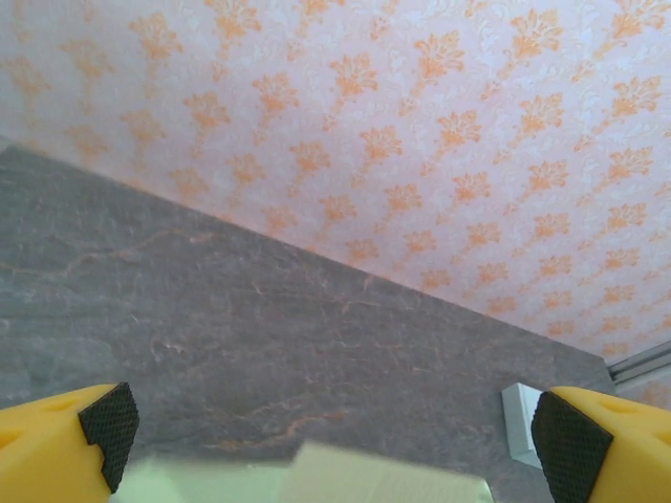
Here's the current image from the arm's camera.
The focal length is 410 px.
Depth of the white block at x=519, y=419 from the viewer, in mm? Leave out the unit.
608
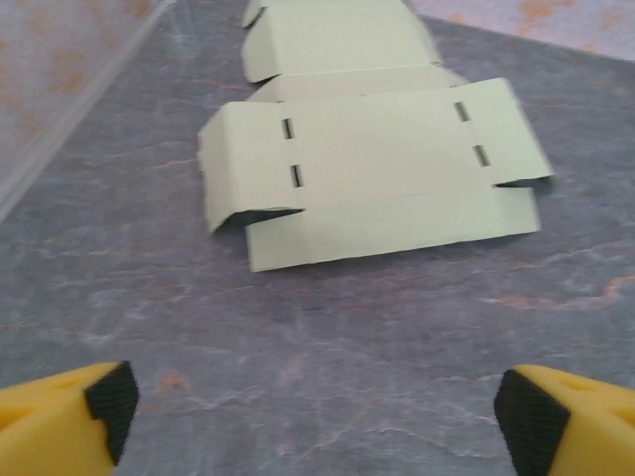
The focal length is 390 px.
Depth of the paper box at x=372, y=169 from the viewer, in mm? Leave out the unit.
291
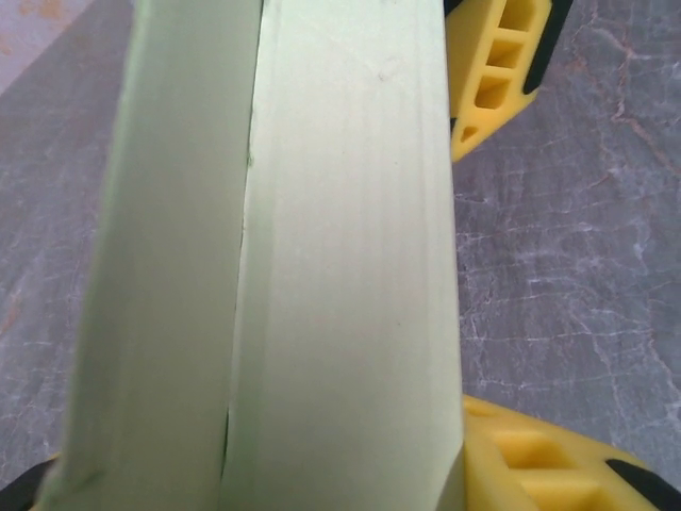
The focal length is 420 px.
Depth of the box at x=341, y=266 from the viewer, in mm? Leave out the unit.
70
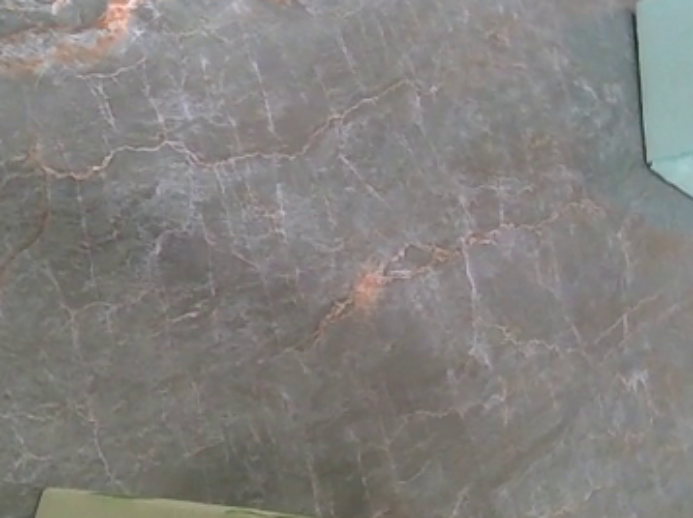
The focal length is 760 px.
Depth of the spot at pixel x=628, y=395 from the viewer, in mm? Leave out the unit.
385
